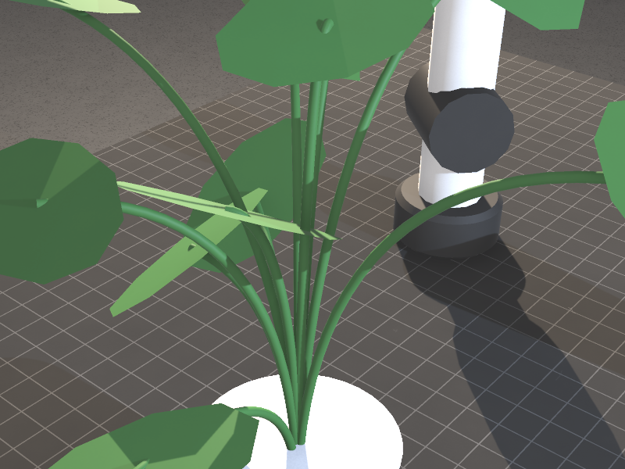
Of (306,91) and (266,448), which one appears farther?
(306,91)

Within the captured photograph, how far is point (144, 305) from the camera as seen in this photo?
2.159ft

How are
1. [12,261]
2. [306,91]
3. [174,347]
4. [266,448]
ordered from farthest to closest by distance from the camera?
1. [306,91]
2. [174,347]
3. [266,448]
4. [12,261]

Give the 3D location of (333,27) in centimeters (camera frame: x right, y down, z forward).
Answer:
(0.7, -7.3, 35.8)

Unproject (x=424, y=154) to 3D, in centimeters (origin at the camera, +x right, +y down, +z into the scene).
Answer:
(7.8, -5.5, 70.0)

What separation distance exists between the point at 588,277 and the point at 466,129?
0.452 feet

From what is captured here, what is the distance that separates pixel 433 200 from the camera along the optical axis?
70.7cm

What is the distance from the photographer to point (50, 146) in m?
0.369

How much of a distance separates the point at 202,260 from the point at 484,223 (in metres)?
0.271

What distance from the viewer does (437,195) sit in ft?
2.306

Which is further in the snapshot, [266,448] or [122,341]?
[122,341]

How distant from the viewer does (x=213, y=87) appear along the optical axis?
297.6 cm

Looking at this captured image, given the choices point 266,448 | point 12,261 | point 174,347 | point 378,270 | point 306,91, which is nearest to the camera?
point 12,261

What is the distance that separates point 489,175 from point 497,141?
15.1 cm

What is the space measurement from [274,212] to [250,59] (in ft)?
0.492

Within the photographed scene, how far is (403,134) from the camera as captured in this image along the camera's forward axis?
88.2cm

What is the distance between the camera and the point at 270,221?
1.254 ft

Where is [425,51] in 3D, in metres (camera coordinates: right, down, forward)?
(0.117, -0.190, 1.050)

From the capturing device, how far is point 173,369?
60.3 cm

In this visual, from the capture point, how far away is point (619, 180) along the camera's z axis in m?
0.310

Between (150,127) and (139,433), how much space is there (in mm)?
2445

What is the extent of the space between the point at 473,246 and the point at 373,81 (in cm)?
32.0
